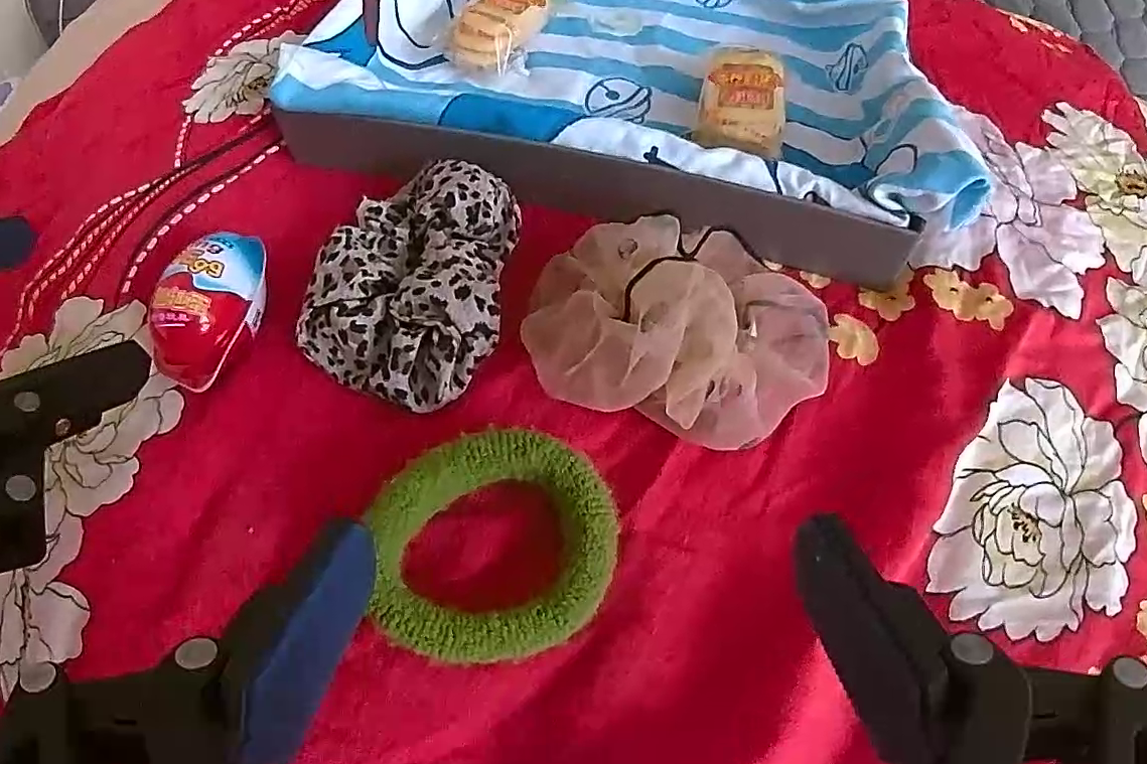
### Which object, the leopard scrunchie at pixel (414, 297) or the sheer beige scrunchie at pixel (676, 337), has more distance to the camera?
The leopard scrunchie.

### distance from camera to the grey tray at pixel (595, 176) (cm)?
Roughly 24.1 centimeters.

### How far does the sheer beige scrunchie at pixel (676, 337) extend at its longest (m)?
Roughly 0.108 meters.

